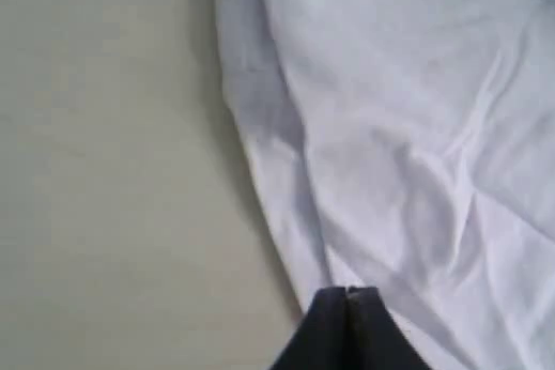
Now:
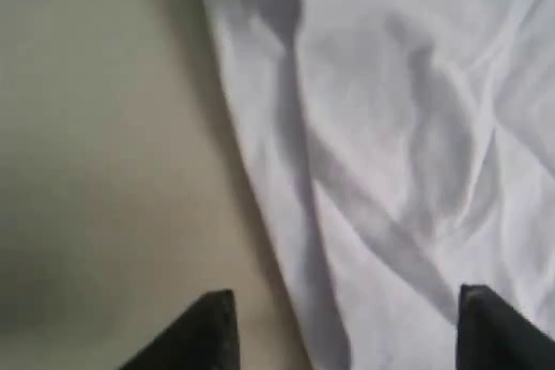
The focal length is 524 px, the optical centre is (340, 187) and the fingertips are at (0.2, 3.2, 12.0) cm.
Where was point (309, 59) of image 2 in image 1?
[315, 163]
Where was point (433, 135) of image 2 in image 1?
[420, 205]
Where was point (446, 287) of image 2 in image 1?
[443, 324]
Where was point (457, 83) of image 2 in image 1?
[433, 168]
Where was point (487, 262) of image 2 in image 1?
[479, 302]
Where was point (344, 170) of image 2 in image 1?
[350, 237]
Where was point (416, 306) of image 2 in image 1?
[418, 340]
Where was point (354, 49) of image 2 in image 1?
[349, 152]
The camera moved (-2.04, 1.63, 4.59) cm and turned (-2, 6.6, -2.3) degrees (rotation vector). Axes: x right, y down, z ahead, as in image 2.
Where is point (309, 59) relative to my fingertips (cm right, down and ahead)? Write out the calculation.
In image 1: (315, 163)
Lens distortion: small
Corrected for the turn = (315, 163) rotated by (2, -6.6, 2.3) degrees = (255, 142)
Parallax in y = 142 - 59 = 83 px
Pixels from centre = 142 - 187 = -45 px
Depth = (focal length * move down - pixels from centre * move ahead) / parallax = (524 * 1.63 - (-45) * 4.59) / 83 = (854.12 - (-206.55)) / 83 = 1060.67 / 83 = 12.8 cm
Right of the camera = (x - centre x) * depth / focal length = (309 - 340) * 12.8 / 524 = -0.8 cm
Down from the camera = (y - centre y) * depth / focal length = (59 - 187) * 12.8 / 524 = -3.1 cm
From the fingertips = (right, down, depth) - fingertips = (-0.8, -3.1, 12.8) - (0.2, 3.2, 12.0) = (-1.0, -6.3, 0.8) cm
Would closing now pinch that exact spot? no
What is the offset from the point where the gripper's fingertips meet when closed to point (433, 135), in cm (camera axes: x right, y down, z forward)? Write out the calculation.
In image 1: (420, 205)
Lens distortion: small
Corrected for the turn = (420, 205) rotated by (2, -6.6, 2.3) degrees = (359, 189)
Parallax in x = 359 - 433 = -74 px
Pixels from centre = 359 - 340 = 19 px
Depth = (focal length * move right - pixels from centre * move ahead) / parallax = (524 * (-2.04) - 19 * 4.59) / (-74) = (-1068.96 - 87.21) / (-74) = -1156.17 / (-74) = 15.6 cm
Right of the camera = (x - centre x) * depth / focal length = (433 - 340) * 15.6 / 524 = 2.8 cm
Down from the camera = (y - centre y) * depth / focal length = (135 - 187) * 15.6 / 524 = -1.5 cm
From the fingertips = (right, down, depth) - fingertips = (2.8, -1.5, 15.6) - (0.2, 3.2, 12.0) = (2.6, -4.7, 3.6) cm
Would closing now pinch that exact spot? no
